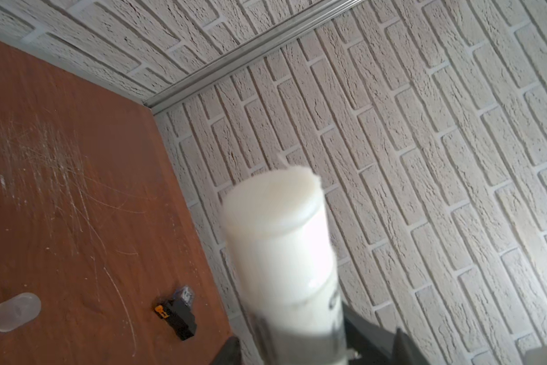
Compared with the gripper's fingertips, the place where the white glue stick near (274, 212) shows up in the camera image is higher.
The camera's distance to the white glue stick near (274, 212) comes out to 6.1 centimetres.
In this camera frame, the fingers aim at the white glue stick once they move up.
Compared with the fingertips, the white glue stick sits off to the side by 0.8 centimetres left.
